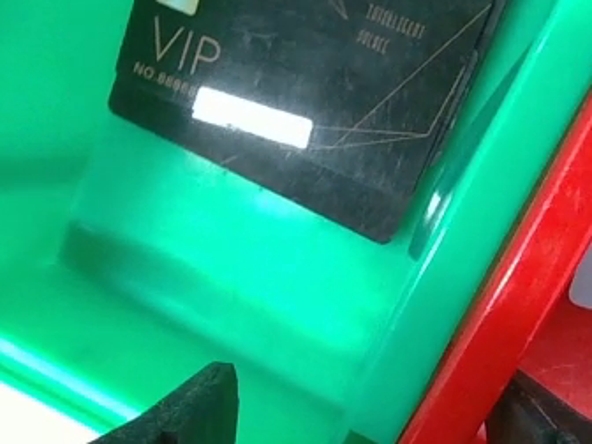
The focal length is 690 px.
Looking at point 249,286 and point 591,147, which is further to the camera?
point 249,286

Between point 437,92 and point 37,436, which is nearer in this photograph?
point 437,92

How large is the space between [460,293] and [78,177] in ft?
0.436

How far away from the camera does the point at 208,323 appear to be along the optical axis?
0.201m

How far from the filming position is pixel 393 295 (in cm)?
18.6

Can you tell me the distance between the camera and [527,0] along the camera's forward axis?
168 mm

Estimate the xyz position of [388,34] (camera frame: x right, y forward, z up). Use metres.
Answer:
(0.024, 0.178, 0.047)

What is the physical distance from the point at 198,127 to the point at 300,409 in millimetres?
82

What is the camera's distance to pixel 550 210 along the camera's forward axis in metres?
0.107

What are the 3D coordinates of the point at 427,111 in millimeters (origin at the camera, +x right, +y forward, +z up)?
(33, 176, 27)

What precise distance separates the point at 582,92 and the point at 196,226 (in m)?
0.124

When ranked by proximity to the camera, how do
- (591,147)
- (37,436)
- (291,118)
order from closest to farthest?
(591,147), (291,118), (37,436)

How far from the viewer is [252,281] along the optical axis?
0.661 ft

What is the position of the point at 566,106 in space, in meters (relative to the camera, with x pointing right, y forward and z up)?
(0.044, 0.112, 0.019)

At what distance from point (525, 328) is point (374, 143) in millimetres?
82

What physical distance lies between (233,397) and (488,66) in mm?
100

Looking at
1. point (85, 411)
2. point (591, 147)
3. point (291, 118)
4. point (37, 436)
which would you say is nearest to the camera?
point (591, 147)

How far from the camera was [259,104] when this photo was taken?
19.2cm

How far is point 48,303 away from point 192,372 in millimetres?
44

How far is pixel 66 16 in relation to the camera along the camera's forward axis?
7.32 inches

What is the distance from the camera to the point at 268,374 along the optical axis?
193mm

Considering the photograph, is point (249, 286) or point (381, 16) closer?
point (381, 16)

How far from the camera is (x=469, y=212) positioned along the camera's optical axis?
0.118 meters
